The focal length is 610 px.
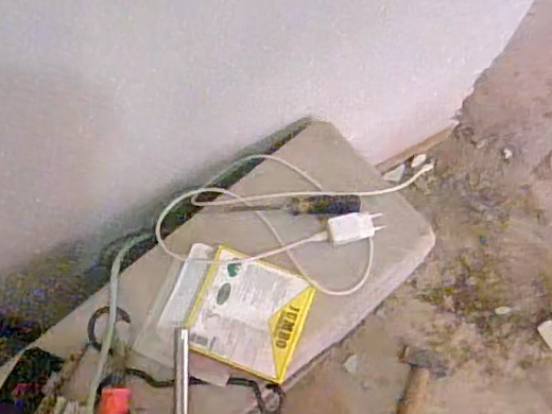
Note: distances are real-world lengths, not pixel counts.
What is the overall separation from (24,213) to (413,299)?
0.79 m

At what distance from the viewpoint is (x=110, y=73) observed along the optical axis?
78.9 cm

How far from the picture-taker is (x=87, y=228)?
2.718ft

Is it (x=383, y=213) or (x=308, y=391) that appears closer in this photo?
(x=383, y=213)

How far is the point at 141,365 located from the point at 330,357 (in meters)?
0.56

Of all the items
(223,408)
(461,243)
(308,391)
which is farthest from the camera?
(461,243)

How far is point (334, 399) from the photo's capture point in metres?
1.19

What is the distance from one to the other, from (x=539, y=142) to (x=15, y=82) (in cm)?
112.2

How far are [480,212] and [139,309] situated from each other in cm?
86.4

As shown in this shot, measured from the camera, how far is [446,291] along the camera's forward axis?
4.160ft

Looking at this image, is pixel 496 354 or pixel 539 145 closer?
pixel 496 354

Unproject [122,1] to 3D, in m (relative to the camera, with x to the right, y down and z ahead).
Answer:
(-0.193, -0.259, 0.772)

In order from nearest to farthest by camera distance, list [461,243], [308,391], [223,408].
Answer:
[223,408]
[308,391]
[461,243]

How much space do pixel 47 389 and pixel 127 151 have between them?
31.5 centimetres

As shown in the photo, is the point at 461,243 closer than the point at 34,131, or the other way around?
the point at 34,131

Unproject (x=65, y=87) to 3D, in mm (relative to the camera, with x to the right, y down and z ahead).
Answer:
(-265, -150, 773)

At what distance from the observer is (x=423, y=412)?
3.895ft

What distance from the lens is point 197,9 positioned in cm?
82.6

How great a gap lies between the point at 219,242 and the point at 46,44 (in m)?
0.32

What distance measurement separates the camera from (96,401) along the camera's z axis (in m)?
0.72

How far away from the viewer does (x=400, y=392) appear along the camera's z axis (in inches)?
47.08

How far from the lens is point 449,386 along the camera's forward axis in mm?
1208

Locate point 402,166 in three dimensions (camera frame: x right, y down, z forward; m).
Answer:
(0.276, -0.089, 1.313)
